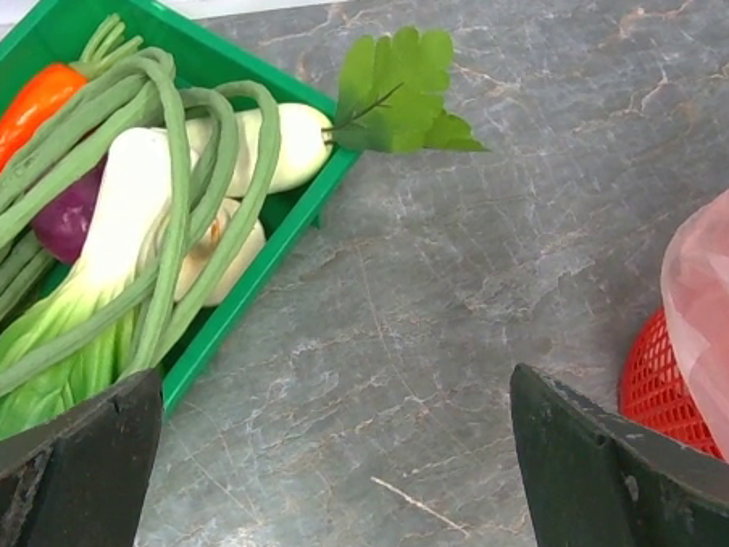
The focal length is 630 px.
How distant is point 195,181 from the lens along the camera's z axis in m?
0.354

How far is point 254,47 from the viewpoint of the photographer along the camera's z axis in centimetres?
50.0

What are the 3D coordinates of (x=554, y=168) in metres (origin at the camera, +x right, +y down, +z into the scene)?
(0.138, -0.076, 0.471)

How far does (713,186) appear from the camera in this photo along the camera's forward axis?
18.49 inches

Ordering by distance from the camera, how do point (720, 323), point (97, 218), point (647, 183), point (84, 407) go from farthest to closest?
point (647, 183) > point (97, 218) > point (720, 323) > point (84, 407)

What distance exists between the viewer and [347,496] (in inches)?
15.25

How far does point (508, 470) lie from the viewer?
0.396 metres

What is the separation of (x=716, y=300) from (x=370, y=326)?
0.233 metres

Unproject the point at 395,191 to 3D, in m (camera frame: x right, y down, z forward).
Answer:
(0.022, -0.059, 0.460)

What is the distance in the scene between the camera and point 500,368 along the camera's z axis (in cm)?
41.8

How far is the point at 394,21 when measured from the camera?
51.2 cm

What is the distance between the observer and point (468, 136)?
0.396 metres

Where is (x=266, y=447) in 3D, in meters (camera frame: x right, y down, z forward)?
(-0.062, 0.111, 0.396)

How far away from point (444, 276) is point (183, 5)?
306mm

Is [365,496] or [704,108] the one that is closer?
[365,496]

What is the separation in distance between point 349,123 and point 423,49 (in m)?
0.070

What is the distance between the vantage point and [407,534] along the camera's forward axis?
38.1 cm

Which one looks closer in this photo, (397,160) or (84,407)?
(84,407)

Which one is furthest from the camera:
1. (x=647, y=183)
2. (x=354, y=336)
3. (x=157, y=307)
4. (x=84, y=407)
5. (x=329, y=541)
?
(x=647, y=183)

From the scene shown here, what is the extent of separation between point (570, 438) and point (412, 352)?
1.014ft

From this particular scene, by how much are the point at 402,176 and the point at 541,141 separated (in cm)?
10.8

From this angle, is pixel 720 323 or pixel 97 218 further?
pixel 97 218

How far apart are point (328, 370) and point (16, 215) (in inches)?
8.08
